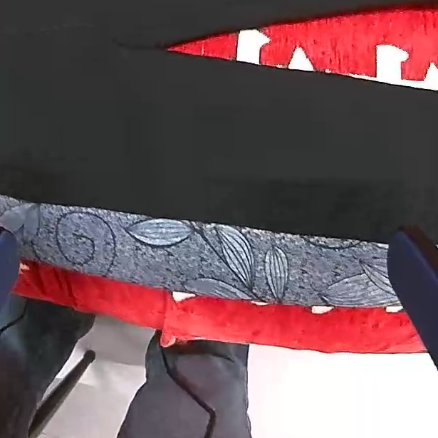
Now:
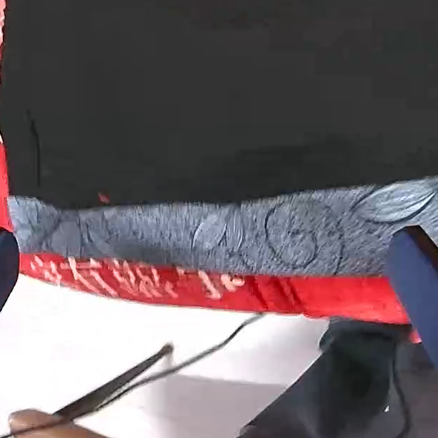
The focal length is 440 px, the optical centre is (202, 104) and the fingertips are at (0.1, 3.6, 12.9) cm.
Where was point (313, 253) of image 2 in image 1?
[90, 256]
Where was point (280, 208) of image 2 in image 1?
[70, 215]
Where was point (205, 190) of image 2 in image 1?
[13, 187]
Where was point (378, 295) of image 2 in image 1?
[135, 300]
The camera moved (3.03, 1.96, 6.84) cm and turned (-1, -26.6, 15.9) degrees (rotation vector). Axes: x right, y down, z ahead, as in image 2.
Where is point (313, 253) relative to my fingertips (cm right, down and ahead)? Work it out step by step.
Match in image 1: (90, 256)
Lens distortion: too large to triangulate
Estimated depth: about 25.7 cm
Right of the camera: about 6.9 cm
Down from the camera: about 9.3 cm
Offset = (right, down, depth) - fingertips = (6.9, 9.3, 25.7) - (0.1, 3.6, 12.9) = (6.8, 5.7, 12.8) cm
Between the fingers? no
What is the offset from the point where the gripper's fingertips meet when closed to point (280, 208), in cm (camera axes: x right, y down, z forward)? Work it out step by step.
Match in image 1: (70, 215)
Lens distortion: too large to triangulate
Estimated depth: about 26.7 cm
Right of the camera: about 4.9 cm
Down from the camera: about 6.5 cm
Offset = (right, down, depth) - fingertips = (4.9, 6.5, 26.7) - (0.1, 3.6, 12.9) = (4.8, 2.9, 13.8) cm
Between the fingers? no
